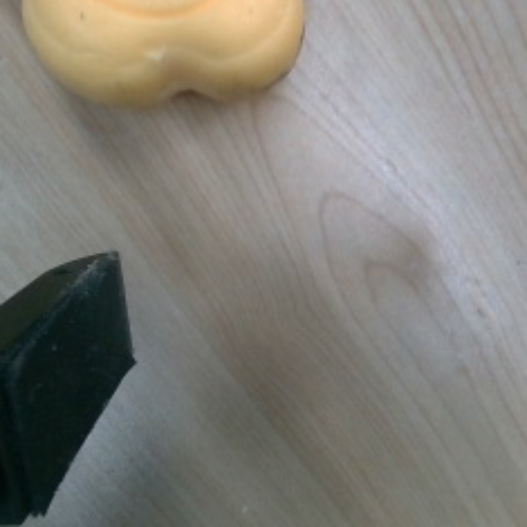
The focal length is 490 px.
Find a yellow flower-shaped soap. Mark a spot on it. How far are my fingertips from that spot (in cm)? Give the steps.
Where the fingertips would meet: at (362, 285), depth ≈ 11.2 cm
Yellow flower-shaped soap: at (135, 45), depth ≈ 8.6 cm
Forward = object depth − fingertip depth = 8.6 − 11.2 = -2.6 cm
Right of the fingertips ≈ -4.2 cm
Down from the fingertips ≈ -4.4 cm
Straight-line distance = √(forward² + right² + down²) = √((-2.6)² + (-4.2)² + (-4.4)²) = 6.6 cm
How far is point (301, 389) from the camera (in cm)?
12.9
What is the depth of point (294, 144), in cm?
12.3
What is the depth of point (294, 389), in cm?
12.9
